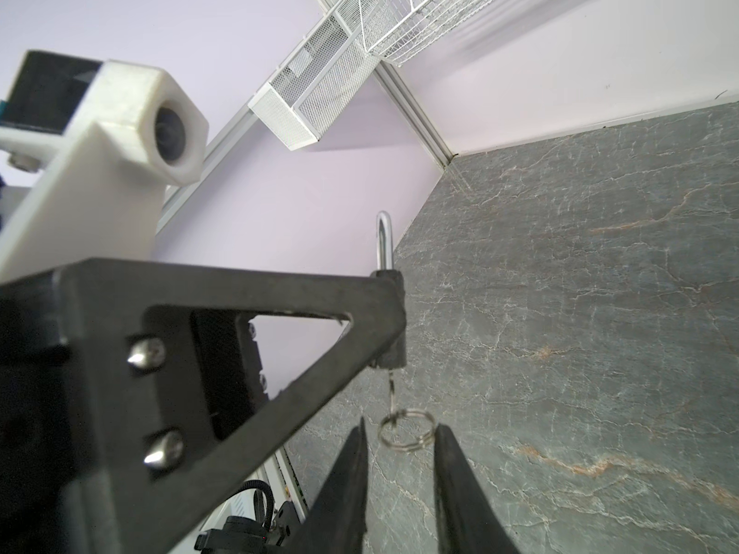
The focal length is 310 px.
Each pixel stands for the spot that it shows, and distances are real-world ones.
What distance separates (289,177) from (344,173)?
0.404 feet

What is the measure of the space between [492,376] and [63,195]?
1.298 ft

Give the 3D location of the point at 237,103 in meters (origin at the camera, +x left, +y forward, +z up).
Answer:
(0.237, 0.586, 0.299)

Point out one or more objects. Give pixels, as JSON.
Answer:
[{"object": "key", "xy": [390, 388]}]

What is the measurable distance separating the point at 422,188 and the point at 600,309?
1.807ft

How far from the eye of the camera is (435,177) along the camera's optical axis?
812mm

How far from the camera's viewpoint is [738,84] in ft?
1.091

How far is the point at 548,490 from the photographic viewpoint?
28.0 centimetres

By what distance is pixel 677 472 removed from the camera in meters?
0.223

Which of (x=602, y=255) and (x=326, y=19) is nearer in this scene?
(x=602, y=255)

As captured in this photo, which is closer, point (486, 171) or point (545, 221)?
point (545, 221)

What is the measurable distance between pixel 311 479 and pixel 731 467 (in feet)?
1.643

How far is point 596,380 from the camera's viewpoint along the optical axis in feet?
0.962

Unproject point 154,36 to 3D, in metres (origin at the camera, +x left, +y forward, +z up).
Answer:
(0.341, 0.525, 0.363)

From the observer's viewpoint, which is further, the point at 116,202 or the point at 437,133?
the point at 437,133

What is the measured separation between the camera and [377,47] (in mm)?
451

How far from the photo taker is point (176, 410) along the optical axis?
8.2 cm

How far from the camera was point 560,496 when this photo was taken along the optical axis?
27.0 cm
